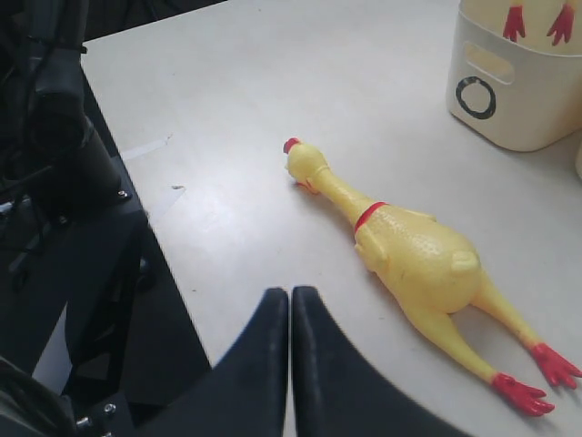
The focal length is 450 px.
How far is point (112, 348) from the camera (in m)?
0.574
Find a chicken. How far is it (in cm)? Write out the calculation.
Position in the image: (429, 266)
Edge pixels: (395, 297), (464, 237)
Span in the image = √((464 - 395)² + (297 - 237)²) = 91 px
Physical span ≈ 8.3 cm
Depth = focal length × physical span / span in the image = 450 × 8.3 / 91 = 41.0 cm
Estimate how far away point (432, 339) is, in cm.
40.3
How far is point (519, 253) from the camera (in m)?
0.475
